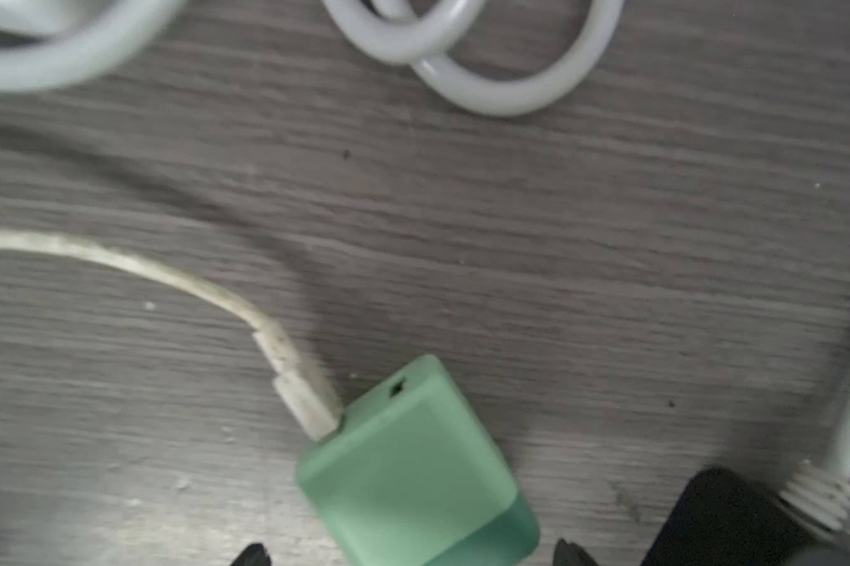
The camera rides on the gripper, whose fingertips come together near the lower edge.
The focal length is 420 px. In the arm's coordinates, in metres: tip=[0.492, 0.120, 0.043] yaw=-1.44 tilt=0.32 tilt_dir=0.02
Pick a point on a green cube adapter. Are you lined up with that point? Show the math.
Green cube adapter: pixel (409, 485)
Going straight down, the gripper lands at: (421, 564)
Error right in the picture ≈ -0.003 m
Error up in the picture ≈ 0.018 m
Picture right, in the arm's axes = (cos(yaw), sin(yaw)) = (cos(-1.44), sin(-1.44)) = (0.130, -0.991)
Picture up, in the arm's axes = (-sin(yaw), cos(yaw)) = (0.991, 0.130)
Move = error right * picture right + error up * picture up = -0.003 * (0.130, -0.991) + 0.018 * (0.991, 0.130) = (0.017, 0.005) m
New position = tip + move = (0.492, 0.120) + (0.017, 0.005) = (0.509, 0.125) m
Length of the move = sqrt(0.017^2 + 0.005^2) = 0.018 m
Lined up (within 0.02 m)? 0.018 < 0.02, so yes
